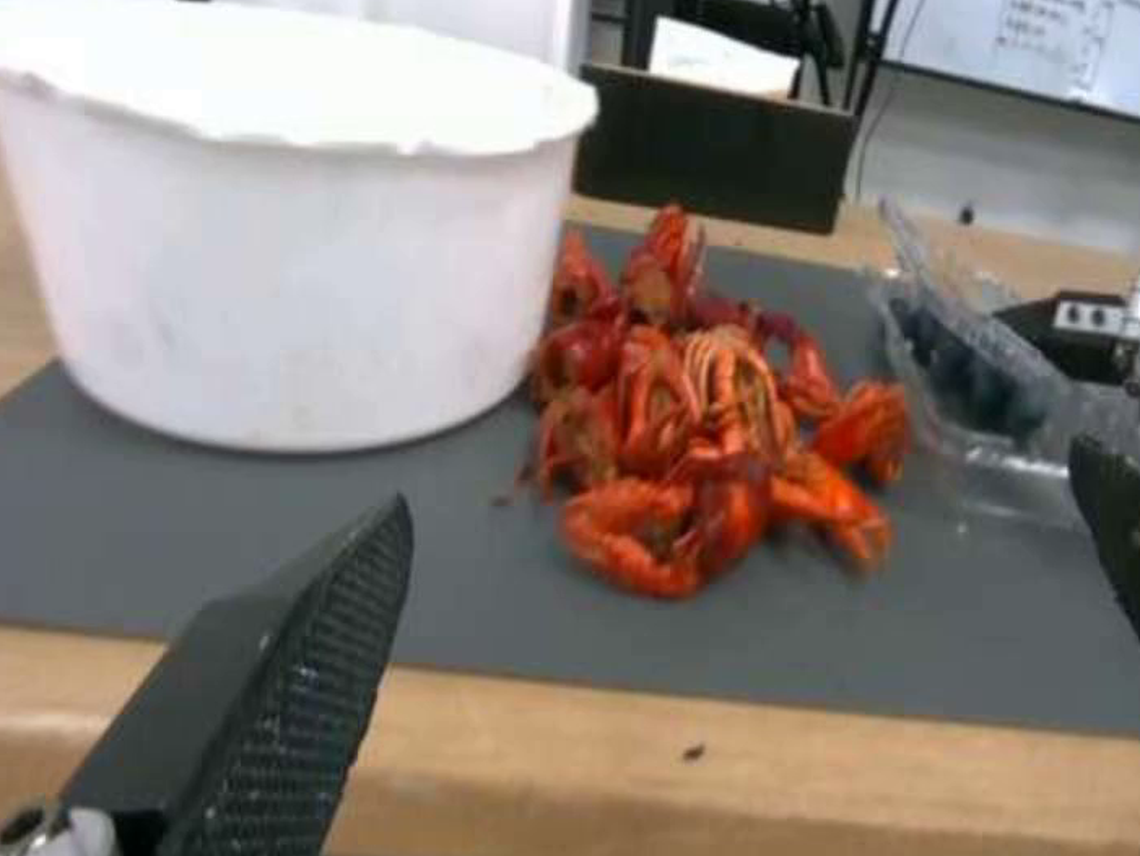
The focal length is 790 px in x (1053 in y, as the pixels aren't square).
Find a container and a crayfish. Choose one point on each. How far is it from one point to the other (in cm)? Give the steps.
Container: pixel (293, 214), depth ≈ 23.5 cm
Crayfish: pixel (672, 436), depth ≈ 27.2 cm
Difference in the image plane ≈ 12.4 cm
Depth difference = 27.2 - 23.5 = 3.7 cm
Total distance = sqrt(difference in the image plane^2 + depth difference^2) = sqrt(12.4^2 + 3.7^2) = 12.9 cm
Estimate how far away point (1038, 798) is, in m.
0.211
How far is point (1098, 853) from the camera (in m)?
0.203
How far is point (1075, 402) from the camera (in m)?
0.316
